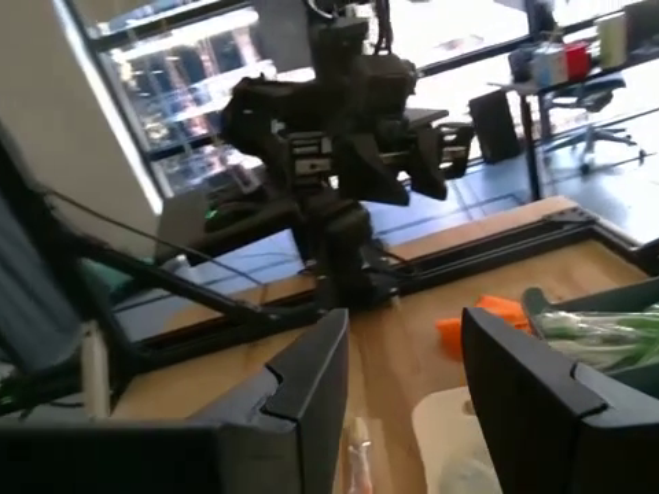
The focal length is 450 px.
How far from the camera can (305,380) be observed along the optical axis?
0.224 ft

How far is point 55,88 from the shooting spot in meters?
3.16

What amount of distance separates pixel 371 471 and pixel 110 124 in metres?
3.44

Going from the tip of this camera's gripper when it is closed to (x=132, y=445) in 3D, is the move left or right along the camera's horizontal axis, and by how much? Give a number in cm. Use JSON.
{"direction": "left", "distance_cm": 3.6}

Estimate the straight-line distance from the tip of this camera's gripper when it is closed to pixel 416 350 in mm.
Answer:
448

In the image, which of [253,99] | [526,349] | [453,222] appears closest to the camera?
[526,349]

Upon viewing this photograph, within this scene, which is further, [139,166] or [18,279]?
[139,166]

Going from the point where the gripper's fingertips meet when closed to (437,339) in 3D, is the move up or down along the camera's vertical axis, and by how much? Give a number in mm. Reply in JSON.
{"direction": "down", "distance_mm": 96}

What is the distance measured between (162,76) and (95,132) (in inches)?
24.82

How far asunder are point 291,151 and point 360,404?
0.28 m

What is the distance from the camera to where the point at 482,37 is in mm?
3192

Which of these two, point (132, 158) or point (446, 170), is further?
point (132, 158)

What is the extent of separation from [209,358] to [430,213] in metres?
2.46

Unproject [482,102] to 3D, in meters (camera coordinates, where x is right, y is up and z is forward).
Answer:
(1.142, 1.077, 3.205)

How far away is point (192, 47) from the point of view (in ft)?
10.97

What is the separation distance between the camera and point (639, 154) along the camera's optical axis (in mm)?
2943

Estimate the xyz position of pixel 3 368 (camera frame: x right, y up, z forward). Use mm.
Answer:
(-523, -196, 760)

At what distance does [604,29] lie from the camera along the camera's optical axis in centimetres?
199.6

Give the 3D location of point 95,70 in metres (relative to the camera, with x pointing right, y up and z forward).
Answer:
(-1.644, 1.248, 3.276)

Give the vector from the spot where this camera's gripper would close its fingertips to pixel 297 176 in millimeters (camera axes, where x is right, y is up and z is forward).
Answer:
(-48, 82, 297)

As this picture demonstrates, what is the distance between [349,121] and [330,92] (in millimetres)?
47

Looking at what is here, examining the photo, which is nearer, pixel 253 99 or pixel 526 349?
pixel 526 349

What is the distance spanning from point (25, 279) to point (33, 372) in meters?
2.34

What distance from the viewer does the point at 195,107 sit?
137.41 inches

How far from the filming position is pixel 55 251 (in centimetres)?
60.9

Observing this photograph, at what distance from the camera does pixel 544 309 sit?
429 millimetres

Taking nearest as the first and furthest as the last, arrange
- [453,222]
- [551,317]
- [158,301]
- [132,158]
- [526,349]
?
1. [526,349]
2. [551,317]
3. [453,222]
4. [158,301]
5. [132,158]
